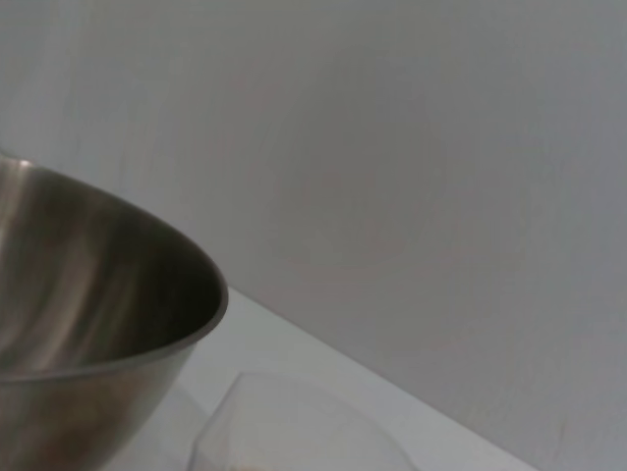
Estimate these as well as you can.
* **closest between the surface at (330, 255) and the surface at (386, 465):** the surface at (386, 465)
